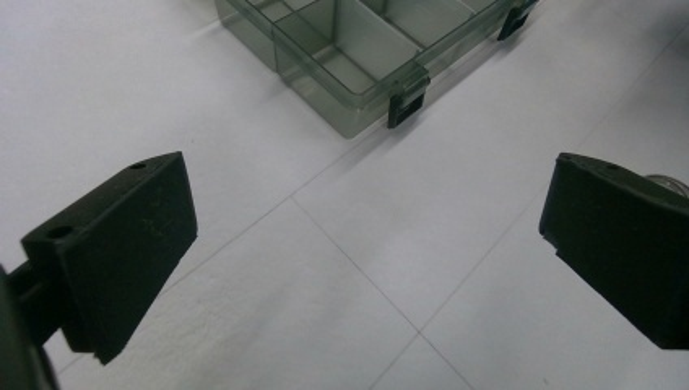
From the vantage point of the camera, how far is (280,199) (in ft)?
0.605

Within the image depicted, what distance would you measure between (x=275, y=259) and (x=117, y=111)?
0.413 feet

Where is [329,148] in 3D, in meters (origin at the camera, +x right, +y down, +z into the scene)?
(-0.008, -0.026, 0.201)

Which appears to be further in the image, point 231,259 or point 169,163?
point 231,259

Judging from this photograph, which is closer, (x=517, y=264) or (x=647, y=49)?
(x=517, y=264)

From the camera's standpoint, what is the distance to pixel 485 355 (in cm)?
16.1

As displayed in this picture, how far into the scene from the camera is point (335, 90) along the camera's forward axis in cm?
17.0

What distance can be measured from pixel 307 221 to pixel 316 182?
0.023 metres

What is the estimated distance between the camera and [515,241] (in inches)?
7.38

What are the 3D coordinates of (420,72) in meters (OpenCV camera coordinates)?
(0.041, -0.064, 0.185)

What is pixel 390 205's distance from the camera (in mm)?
189

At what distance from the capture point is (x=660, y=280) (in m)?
0.063

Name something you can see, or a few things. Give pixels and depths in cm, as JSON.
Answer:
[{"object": "box", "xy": [350, 56], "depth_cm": 22.7}]

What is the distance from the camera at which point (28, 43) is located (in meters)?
0.211

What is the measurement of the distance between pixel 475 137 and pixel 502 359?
124 millimetres

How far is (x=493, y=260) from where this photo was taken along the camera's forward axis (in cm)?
18.2

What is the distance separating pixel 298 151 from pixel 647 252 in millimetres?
160
